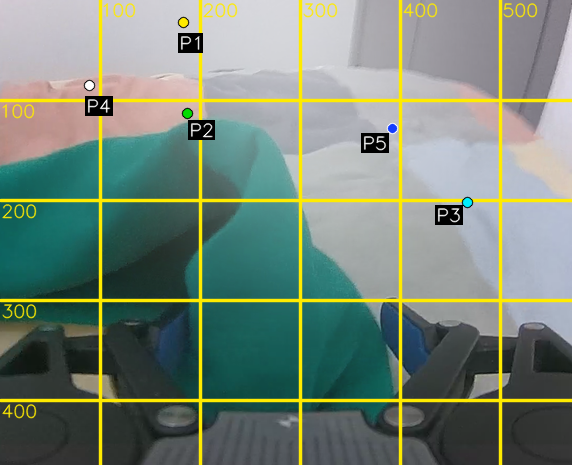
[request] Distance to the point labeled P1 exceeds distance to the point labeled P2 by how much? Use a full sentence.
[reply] Subtracting the depth of the point labeled P2 from that of the point labeled P1 gives 85.7 cm.
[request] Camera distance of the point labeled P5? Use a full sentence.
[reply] In camera coordinates, the point labeled P5 has a depth of 33.0 cm.
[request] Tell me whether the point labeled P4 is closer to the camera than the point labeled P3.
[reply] nope
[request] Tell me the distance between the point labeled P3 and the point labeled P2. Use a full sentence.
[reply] The point labeled P3 and the point labeled P2 sit about 22.6 cm from each other.
